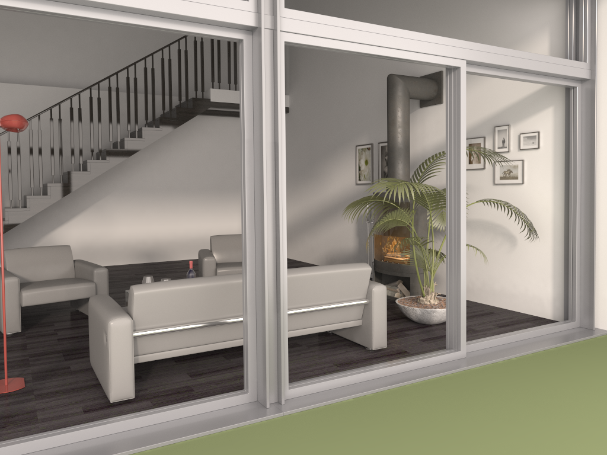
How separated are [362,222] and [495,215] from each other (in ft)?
7.93

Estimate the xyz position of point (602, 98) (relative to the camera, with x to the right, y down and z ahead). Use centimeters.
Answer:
(262, -95, 459)

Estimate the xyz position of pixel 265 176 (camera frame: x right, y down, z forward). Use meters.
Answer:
(-0.22, -0.17, 3.00)

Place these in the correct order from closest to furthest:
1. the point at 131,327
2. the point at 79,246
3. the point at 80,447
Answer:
1. the point at 80,447
2. the point at 131,327
3. the point at 79,246

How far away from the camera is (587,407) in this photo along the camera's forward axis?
306 centimetres

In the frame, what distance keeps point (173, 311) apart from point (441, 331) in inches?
98.9

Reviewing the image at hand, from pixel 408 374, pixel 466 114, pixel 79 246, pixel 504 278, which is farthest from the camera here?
pixel 79 246

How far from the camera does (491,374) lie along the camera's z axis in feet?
11.9

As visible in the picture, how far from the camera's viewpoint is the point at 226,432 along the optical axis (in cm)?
280

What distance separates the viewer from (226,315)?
355 centimetres

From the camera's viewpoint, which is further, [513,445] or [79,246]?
[79,246]

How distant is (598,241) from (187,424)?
382 cm

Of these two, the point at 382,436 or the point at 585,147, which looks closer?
the point at 382,436

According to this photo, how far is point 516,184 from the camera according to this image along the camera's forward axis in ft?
17.7

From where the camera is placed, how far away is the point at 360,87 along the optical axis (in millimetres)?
7674

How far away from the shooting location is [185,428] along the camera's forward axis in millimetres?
2801

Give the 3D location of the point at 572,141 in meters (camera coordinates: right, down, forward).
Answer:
(2.40, -0.58, 4.68)

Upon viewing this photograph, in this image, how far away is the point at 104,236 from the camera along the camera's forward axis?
902cm

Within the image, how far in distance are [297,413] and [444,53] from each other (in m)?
2.59

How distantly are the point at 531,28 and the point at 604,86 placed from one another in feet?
3.30

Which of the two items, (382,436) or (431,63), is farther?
(431,63)

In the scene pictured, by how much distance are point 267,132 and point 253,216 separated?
501 mm

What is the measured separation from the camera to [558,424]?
9.34 ft
